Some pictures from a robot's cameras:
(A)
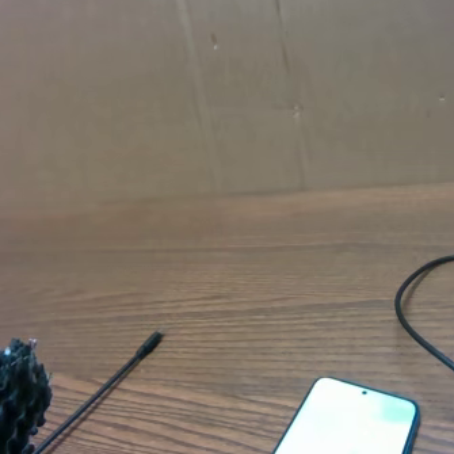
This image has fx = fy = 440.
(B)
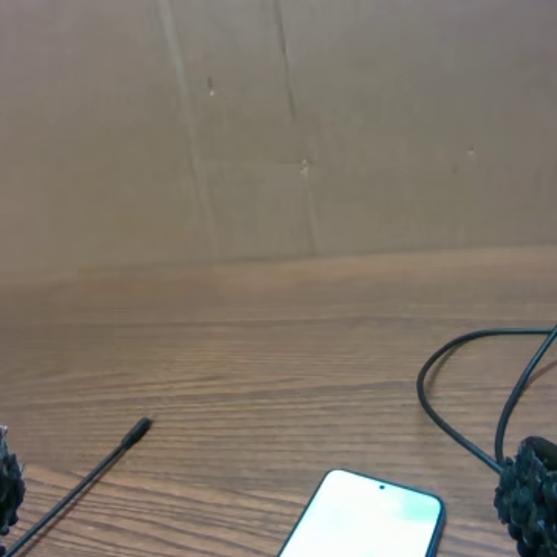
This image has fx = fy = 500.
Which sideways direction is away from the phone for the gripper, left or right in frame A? left
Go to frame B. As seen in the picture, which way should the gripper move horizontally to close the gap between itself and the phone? right
